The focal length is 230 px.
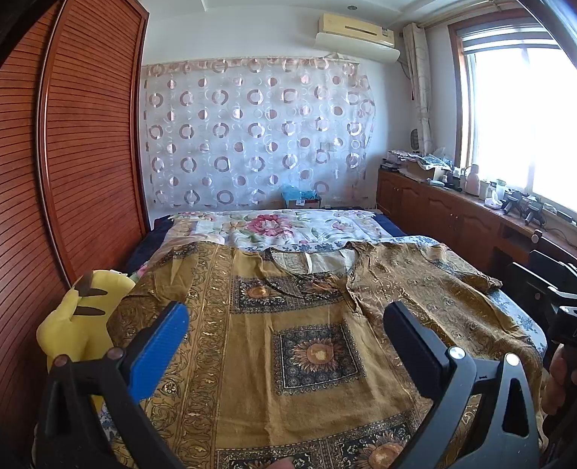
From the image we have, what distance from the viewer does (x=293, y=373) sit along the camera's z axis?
0.22 metres

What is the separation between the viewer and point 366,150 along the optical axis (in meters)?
2.12

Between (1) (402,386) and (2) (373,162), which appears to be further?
(2) (373,162)

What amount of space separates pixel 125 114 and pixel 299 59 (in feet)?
5.28

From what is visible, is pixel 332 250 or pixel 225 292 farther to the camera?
pixel 332 250

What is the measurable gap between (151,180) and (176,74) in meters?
1.05

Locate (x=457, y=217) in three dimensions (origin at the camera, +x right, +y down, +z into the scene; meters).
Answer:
(1.144, -0.115, 1.270)

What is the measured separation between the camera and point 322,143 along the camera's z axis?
2.04 meters

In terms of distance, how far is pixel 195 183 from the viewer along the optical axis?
1994 mm

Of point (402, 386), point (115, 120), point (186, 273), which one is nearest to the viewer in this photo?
point (402, 386)

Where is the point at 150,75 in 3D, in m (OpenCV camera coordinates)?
(-1.285, -1.487, 1.487)

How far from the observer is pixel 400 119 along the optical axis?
2.06 m

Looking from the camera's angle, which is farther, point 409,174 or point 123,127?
point 409,174

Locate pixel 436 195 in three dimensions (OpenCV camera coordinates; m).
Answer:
(1.102, -0.293, 1.456)

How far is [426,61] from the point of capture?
146.8 cm

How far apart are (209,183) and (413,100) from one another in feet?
7.34

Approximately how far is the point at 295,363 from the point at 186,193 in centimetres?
209.4

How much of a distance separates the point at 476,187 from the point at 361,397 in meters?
1.77

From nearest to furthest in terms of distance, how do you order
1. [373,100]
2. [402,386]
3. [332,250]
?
[402,386], [332,250], [373,100]

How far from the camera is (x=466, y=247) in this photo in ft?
3.93

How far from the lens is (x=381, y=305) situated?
323 mm

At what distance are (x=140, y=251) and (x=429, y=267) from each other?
1040 mm

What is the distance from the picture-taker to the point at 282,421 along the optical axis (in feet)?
0.54
